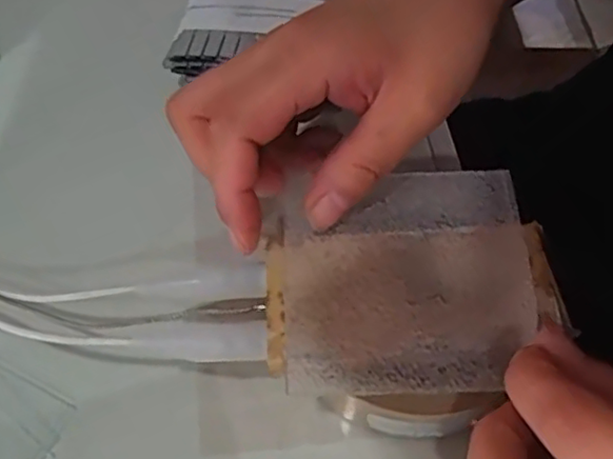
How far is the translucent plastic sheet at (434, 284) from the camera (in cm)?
24.7
